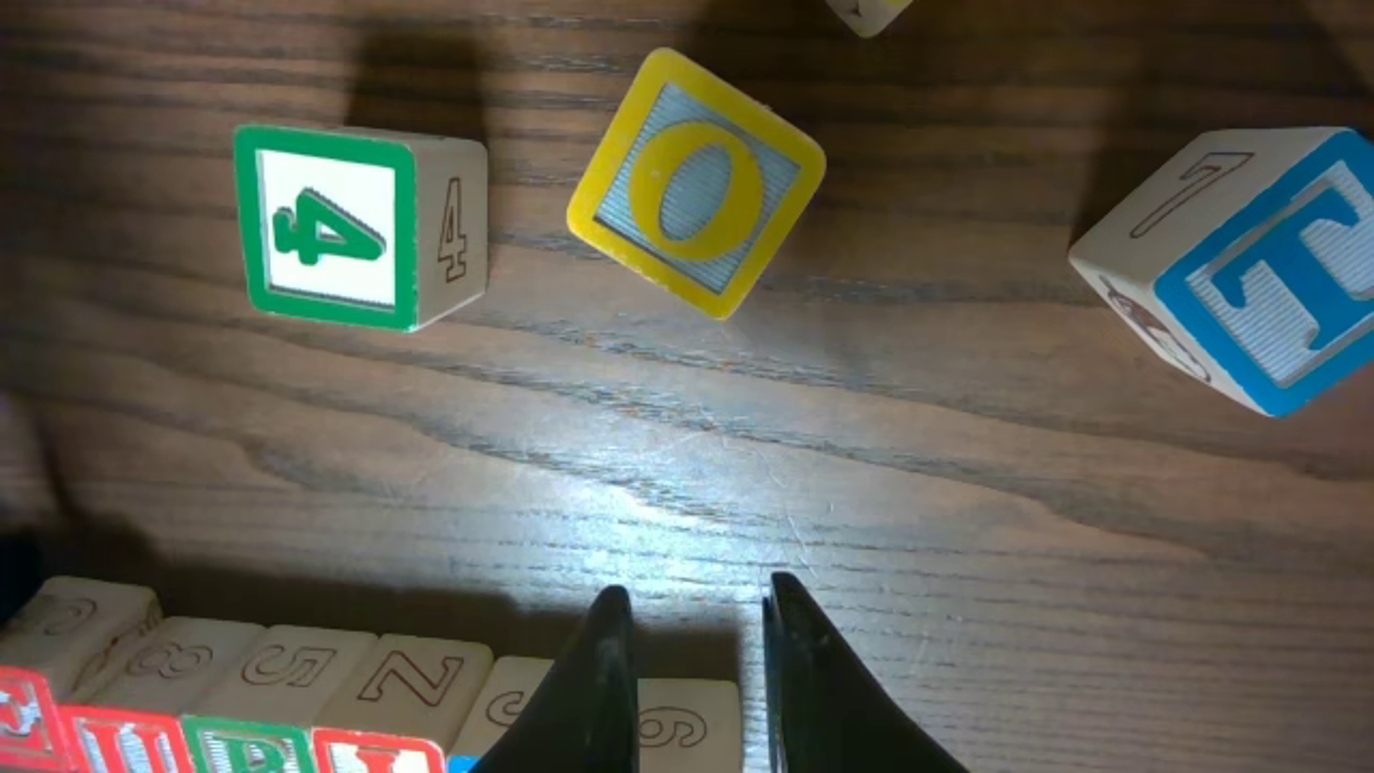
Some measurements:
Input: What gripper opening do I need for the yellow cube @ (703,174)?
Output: The breadth of the yellow cube @ (703,174) is about 2.9 cm.
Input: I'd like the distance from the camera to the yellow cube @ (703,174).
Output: Measured from the camera, the yellow cube @ (703,174) is 10.0 cm away.
